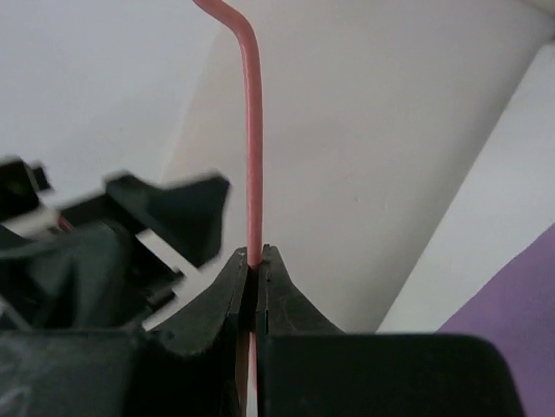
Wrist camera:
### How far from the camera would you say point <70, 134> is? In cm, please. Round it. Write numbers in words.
seventy-five centimetres

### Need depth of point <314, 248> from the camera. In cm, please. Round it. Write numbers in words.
eighty-five centimetres

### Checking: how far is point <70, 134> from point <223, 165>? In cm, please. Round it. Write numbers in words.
twenty-nine centimetres

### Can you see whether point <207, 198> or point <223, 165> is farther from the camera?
point <223, 165>

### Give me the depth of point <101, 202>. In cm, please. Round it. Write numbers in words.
thirty centimetres

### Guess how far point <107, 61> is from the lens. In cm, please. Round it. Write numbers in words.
seventy-two centimetres

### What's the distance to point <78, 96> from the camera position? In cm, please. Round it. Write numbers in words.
seventy-three centimetres

